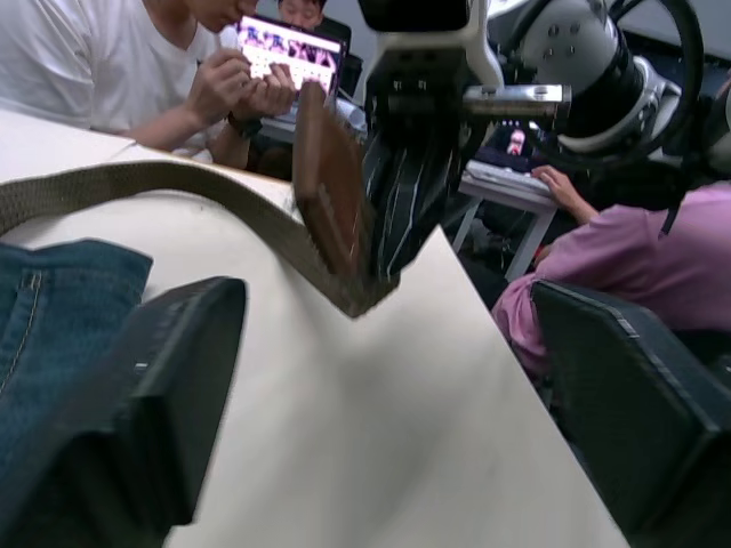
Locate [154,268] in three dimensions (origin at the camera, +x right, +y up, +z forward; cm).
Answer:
(-14.7, 0.3, 31.1)

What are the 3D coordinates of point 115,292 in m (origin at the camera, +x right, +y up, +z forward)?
(-0.148, -0.011, 0.265)

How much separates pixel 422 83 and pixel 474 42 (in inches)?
0.99

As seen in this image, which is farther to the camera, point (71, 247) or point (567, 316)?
point (71, 247)

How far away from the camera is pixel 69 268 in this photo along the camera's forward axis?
0.27 meters

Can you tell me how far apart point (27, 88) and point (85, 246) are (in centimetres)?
59.5

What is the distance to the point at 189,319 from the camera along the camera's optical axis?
70 mm

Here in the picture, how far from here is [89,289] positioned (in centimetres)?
25.9

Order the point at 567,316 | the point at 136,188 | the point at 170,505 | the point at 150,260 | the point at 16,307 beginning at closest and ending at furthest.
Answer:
the point at 170,505 → the point at 567,316 → the point at 16,307 → the point at 150,260 → the point at 136,188

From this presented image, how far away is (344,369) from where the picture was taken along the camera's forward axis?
0.932ft

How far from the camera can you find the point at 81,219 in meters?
0.34

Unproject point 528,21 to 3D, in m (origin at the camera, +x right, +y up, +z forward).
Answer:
(0.086, 0.133, 0.233)

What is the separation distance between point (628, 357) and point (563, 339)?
0.071 ft

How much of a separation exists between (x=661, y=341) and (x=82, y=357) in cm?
24.4

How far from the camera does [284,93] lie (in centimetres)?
84.9

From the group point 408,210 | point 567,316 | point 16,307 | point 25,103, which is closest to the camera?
point 567,316

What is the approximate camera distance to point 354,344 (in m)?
0.31

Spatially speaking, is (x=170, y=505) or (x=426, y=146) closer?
(x=170, y=505)

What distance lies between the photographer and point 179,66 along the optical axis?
2.797 feet

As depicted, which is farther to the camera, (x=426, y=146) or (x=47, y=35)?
(x=47, y=35)

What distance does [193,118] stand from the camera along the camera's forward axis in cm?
83.8

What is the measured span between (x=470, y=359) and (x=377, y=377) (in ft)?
0.30

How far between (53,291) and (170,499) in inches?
9.28
